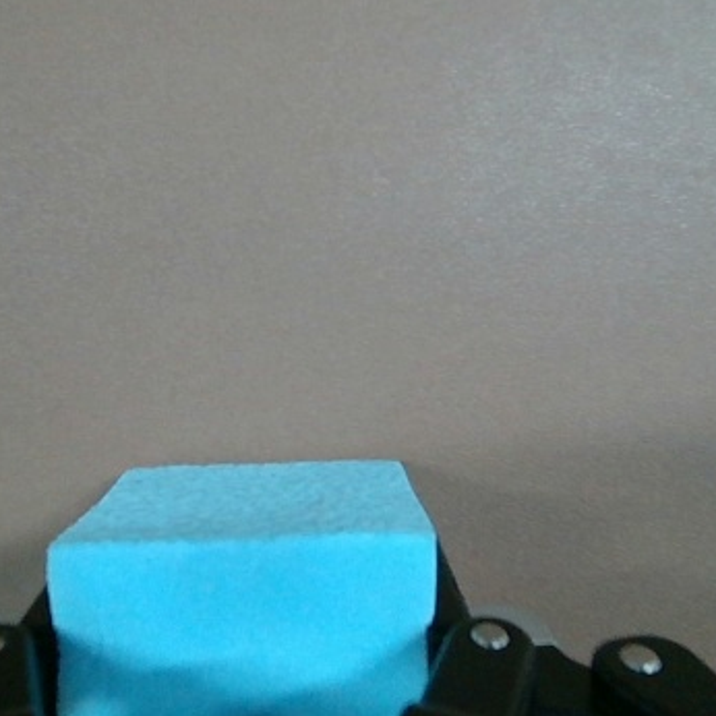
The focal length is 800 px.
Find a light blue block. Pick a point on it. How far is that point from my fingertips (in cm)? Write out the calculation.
Where the fingertips would meet: pixel (260, 555), depth ≈ 16.4 cm
Light blue block: pixel (241, 607), depth ≈ 11.2 cm
Ahead = object depth - fingertip depth = 11.2 - 16.4 = -5.2 cm
Right of the fingertips ≈ 0.1 cm
Down from the fingertips ≈ -1.2 cm
Total distance = √(ahead² + right² + down²) = √((-5.2)² + 0.1² + (-1.2)²) = 5.3 cm
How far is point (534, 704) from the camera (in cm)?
10.3
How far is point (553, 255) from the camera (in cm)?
18.7
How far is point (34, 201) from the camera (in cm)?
18.9
